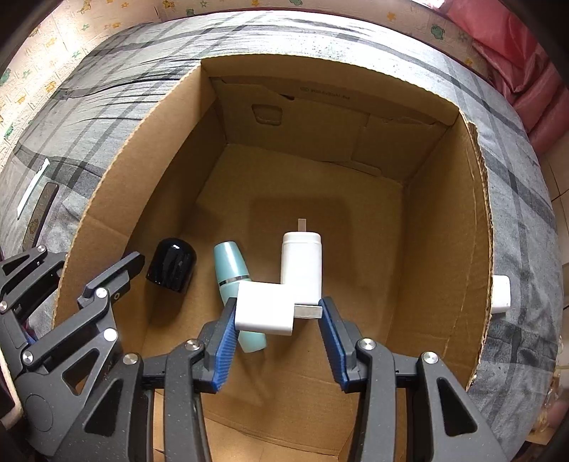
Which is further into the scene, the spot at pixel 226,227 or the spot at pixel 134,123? the spot at pixel 134,123
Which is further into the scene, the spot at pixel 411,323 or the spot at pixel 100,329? the spot at pixel 411,323
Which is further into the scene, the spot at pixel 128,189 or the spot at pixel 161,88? the spot at pixel 161,88
